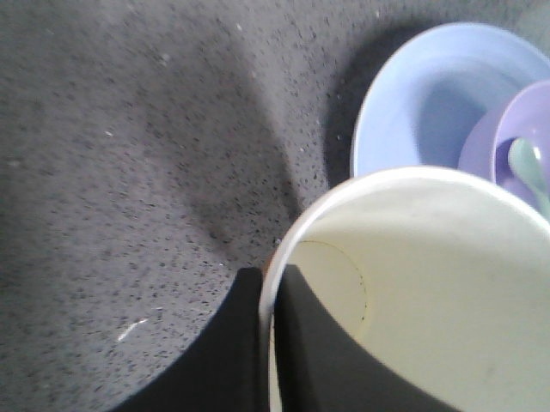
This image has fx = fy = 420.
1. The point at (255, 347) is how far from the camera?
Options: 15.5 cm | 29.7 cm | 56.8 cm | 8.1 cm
8.1 cm
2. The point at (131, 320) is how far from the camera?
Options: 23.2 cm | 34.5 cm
23.2 cm
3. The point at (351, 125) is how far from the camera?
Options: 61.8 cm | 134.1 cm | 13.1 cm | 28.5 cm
28.5 cm
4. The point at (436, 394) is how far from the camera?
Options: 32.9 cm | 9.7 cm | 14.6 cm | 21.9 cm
14.6 cm
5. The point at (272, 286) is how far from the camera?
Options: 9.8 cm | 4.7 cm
9.8 cm
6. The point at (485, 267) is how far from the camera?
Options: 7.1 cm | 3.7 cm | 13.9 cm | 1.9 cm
13.9 cm
